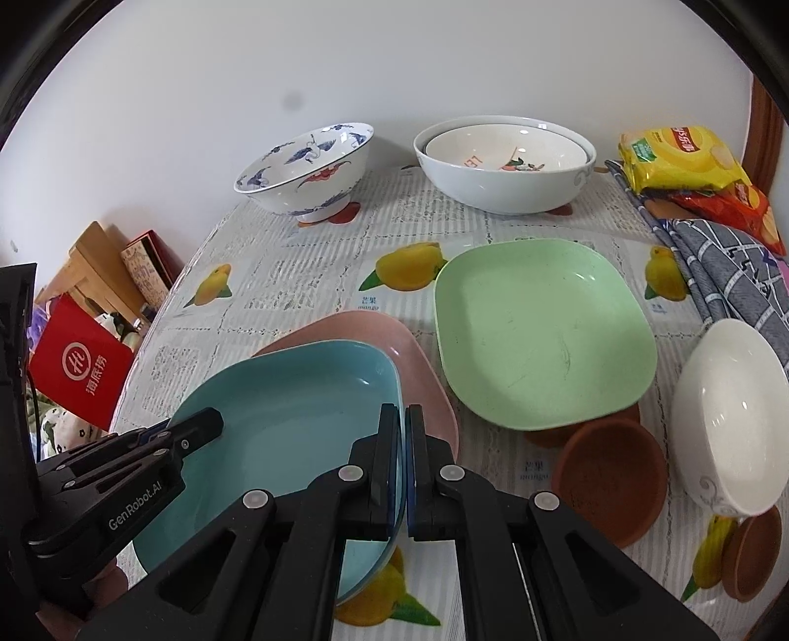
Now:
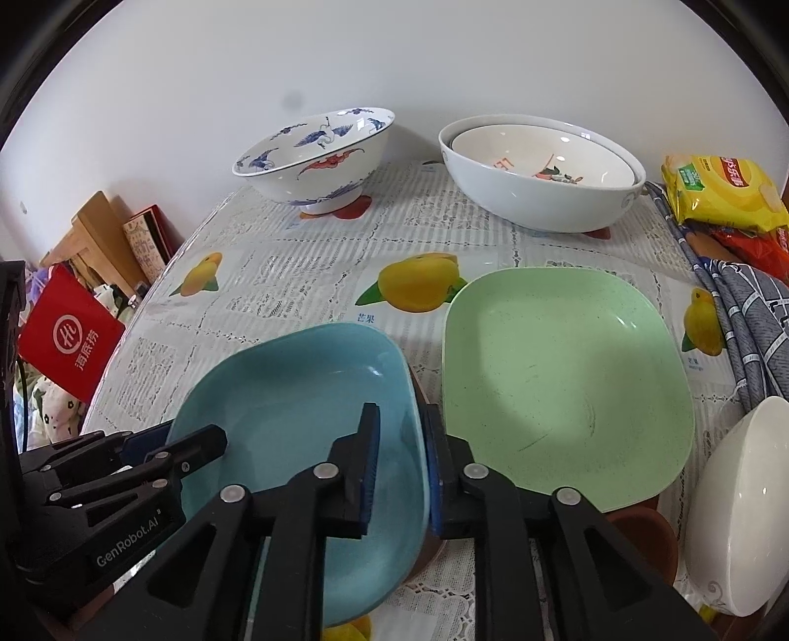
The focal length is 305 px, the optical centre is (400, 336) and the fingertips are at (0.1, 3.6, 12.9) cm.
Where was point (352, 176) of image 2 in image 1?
[342, 186]
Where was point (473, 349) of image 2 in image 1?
[460, 313]
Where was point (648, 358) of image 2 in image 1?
[610, 304]
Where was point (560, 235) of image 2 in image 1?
[526, 216]
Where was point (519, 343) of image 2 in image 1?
[498, 304]
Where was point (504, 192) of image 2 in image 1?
[474, 185]
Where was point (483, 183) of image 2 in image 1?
[455, 180]
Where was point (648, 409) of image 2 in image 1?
[617, 345]
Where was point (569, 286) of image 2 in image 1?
[536, 255]
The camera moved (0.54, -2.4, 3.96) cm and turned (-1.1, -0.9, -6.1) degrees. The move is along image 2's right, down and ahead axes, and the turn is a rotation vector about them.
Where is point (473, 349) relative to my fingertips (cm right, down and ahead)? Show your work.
Same point in image 1: (460, 313)
Lens distortion: small
Corrected for the turn = (460, 313) rotated by (1.1, 0.9, 6.1) degrees = (468, 314)
Shift in y = 314 - 349 = -35 px
Pixels from centre = 314 - 336 = -22 px
Depth = (focal length · move down - pixels from centre · move ahead) / shift = (305 · (-2.4) - (-22) · 3.96) / (-35) = (-732 - (-87.12)) / (-35) = -644.88 / (-35) = 18.4 cm
Right of the camera = (x - centre x) · depth / focal length = (473 - 400) · 18.4 / 305 = 4.4 cm
Down from the camera = (y - centre y) · depth / focal length = (349 - 336) · 18.4 / 305 = 0.8 cm
Offset = (right, down, depth) - fingertips = (4.4, 0.8, 18.4) - (0.1, 3.6, 12.9) = (4.3, -2.8, 5.5) cm
Would the fingertips close on that exact spot? no
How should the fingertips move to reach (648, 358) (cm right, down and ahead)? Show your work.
Same point in image 1: (610, 304)
Lens distortion: too large to triangulate
Estimated depth ≈ 15.3 cm
Right of the camera ≈ 16.5 cm
Down from the camera ≈ 1.5 cm
Offset = (right, down, depth) - fingertips = (16.5, 1.5, 15.3) - (0.1, 3.6, 12.9) = (16.4, -2.1, 2.4) cm
Would the fingertips close on that exact spot? no
